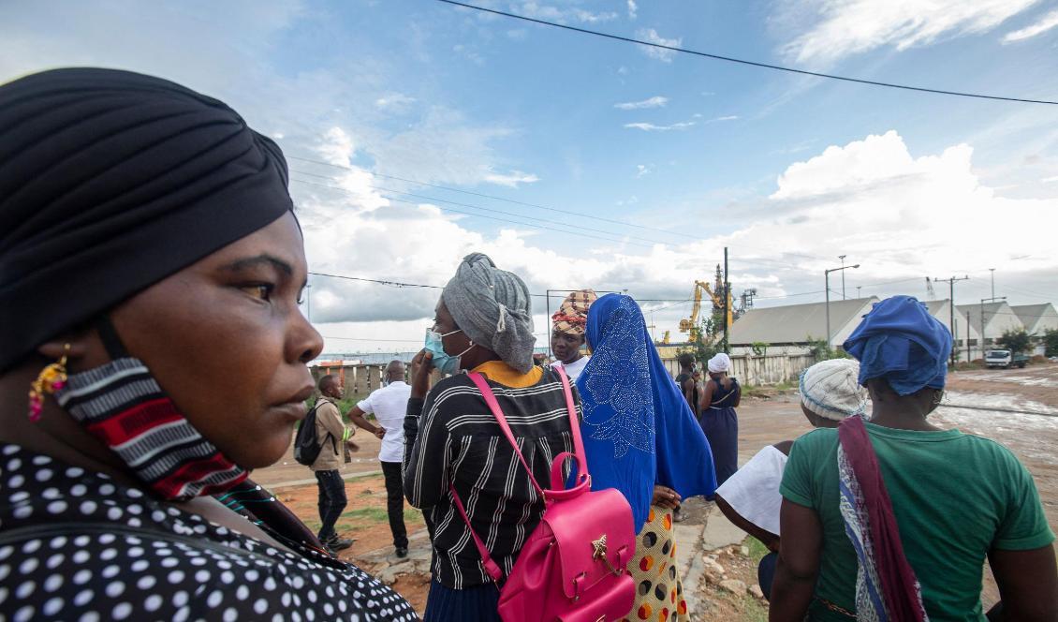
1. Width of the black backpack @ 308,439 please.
0.25m
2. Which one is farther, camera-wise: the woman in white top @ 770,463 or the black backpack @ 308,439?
The black backpack
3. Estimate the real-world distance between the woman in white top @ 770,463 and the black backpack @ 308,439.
3.13m
